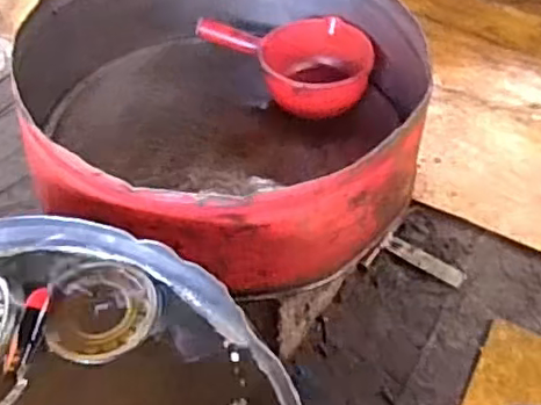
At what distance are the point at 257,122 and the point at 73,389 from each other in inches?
22.20

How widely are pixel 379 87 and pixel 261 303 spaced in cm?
41.7

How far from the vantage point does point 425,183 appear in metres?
1.213

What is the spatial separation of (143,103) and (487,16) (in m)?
0.803

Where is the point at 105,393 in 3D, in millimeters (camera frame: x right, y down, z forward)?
(-147, 167, 648)

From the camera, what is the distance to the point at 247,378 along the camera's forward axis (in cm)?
65.3

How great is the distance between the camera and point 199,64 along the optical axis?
44.53 inches

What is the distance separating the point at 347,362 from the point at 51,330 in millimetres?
466

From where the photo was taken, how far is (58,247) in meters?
0.751

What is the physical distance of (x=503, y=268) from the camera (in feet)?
3.677

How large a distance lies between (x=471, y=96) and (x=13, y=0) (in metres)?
1.033

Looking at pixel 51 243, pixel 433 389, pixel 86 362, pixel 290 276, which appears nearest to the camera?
pixel 86 362

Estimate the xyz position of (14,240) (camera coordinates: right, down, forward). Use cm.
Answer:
(-27.0, 4.0, 74.5)

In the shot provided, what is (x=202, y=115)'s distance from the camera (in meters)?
1.148

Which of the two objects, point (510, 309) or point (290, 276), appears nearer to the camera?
point (290, 276)

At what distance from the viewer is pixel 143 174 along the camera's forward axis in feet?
3.257

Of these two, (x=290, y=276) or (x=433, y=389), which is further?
(x=433, y=389)

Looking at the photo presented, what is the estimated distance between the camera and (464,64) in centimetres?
145.7

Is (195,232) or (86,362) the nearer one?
(86,362)

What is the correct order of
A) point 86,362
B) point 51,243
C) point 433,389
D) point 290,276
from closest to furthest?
point 86,362 → point 51,243 → point 290,276 → point 433,389

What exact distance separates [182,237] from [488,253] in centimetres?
56.3

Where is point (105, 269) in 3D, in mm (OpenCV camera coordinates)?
(-169, 67, 731)

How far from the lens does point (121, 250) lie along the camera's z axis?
2.437 feet
